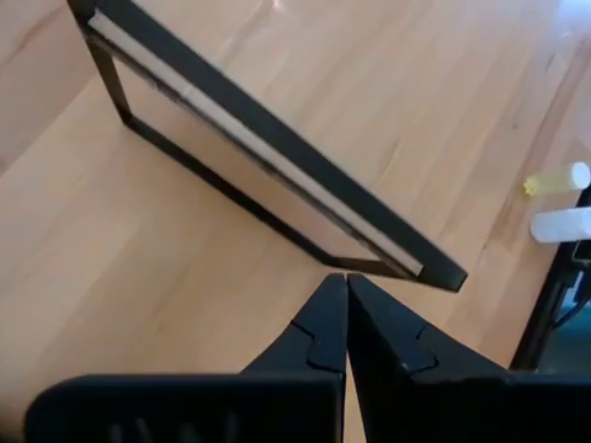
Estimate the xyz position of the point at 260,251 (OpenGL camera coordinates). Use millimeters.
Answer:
(-29, -25, -334)

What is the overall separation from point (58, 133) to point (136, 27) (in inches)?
7.39

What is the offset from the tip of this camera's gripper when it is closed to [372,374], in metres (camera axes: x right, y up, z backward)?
(0.002, -0.009, 0.035)

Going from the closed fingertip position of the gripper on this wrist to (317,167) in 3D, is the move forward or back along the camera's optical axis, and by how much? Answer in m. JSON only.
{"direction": "forward", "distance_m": 0.055}

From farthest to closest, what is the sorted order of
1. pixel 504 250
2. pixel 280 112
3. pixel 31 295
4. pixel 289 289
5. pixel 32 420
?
pixel 504 250
pixel 289 289
pixel 31 295
pixel 280 112
pixel 32 420

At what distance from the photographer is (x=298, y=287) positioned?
34.2 cm

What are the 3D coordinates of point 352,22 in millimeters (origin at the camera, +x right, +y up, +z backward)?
(31, 107, -214)

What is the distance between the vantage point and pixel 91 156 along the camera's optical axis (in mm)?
301

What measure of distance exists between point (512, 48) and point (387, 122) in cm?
11.2

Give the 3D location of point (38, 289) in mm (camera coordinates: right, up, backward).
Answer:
(-180, -48, -281)

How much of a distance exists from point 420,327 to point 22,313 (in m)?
0.298

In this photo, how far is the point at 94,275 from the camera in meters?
0.293

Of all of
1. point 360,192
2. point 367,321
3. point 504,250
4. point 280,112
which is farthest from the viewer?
point 504,250

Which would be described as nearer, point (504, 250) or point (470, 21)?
point (470, 21)

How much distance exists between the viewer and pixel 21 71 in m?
0.292

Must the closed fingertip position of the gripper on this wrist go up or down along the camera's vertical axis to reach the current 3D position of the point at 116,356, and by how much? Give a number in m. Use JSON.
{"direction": "down", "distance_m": 0.079}

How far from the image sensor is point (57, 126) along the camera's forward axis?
0.295 meters

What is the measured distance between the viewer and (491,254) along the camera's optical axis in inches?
16.25

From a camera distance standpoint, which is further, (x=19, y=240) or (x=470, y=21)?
(x=19, y=240)

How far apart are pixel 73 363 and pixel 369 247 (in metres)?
0.227

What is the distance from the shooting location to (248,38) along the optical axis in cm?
19.4

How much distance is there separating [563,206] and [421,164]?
1.112 feet

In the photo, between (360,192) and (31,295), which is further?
(31,295)

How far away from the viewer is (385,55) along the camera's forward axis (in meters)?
0.219

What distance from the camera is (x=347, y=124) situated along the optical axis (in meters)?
0.207

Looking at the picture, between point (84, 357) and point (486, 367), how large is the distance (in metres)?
0.300

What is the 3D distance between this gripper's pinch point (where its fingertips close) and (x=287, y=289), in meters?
0.233
